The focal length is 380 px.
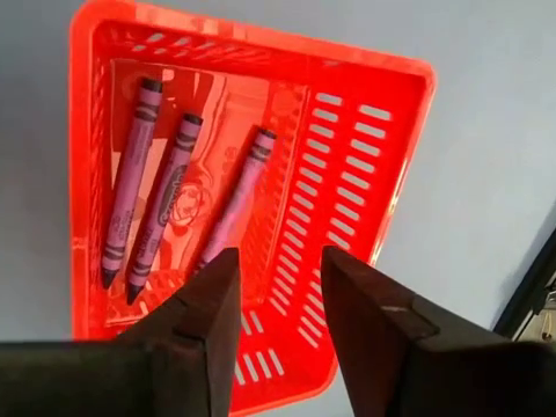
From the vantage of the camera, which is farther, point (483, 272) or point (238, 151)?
point (483, 272)

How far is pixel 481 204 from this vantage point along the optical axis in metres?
0.283

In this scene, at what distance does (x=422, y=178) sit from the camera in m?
0.240

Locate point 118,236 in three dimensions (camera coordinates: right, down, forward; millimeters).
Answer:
(-65, 11, 148)

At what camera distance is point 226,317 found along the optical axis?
7.2cm

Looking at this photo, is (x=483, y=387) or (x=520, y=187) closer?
(x=483, y=387)

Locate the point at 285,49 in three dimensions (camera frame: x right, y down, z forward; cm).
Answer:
(0.2, -4.2, 10.1)

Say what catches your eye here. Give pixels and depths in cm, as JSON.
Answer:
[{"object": "red tray", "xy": [361, 174], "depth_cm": 15.6}]

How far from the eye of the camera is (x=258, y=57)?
11.9cm

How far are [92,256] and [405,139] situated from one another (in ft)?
0.370

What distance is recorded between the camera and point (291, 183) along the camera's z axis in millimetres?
189

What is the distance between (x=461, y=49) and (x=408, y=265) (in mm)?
140

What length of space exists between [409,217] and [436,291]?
0.089 meters

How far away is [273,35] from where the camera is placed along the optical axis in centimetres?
9.8

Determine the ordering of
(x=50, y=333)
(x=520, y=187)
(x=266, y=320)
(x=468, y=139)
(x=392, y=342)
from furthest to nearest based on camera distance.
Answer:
(x=520, y=187)
(x=468, y=139)
(x=266, y=320)
(x=50, y=333)
(x=392, y=342)

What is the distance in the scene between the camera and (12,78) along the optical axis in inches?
4.63

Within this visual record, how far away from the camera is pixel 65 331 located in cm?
16.6

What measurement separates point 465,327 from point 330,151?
110 mm
